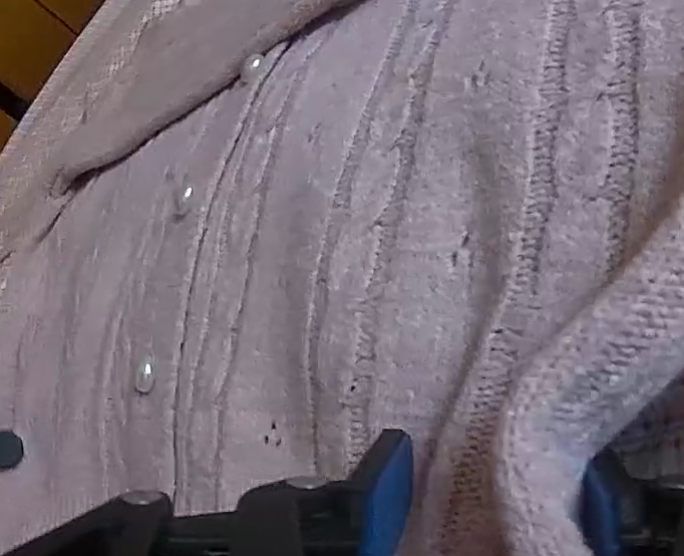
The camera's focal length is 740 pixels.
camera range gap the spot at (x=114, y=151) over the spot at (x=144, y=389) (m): 0.152
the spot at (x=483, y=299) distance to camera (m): 0.166
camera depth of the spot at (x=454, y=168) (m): 0.193
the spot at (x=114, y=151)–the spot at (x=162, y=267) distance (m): 0.159
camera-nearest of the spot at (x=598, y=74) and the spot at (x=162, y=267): spot at (x=598, y=74)
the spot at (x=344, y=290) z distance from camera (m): 0.209
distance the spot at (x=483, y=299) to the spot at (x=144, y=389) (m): 0.163
